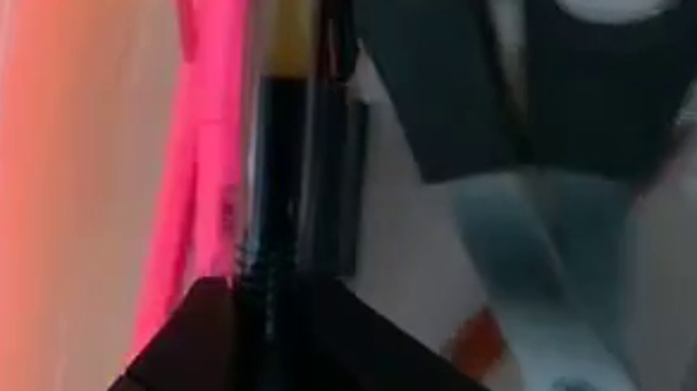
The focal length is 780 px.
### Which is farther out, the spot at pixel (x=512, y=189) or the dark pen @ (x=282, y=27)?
Looks like the spot at pixel (x=512, y=189).

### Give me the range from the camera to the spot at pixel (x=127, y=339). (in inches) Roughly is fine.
Roughly 6 in from the viewpoint.

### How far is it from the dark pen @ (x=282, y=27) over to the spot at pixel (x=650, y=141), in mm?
Best guess: 53 mm.

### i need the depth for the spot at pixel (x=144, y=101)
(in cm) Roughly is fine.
Roughly 15 cm.

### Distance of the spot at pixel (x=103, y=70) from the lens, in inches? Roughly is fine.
6 in, roughly.

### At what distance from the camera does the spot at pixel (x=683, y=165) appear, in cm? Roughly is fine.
Around 12 cm.

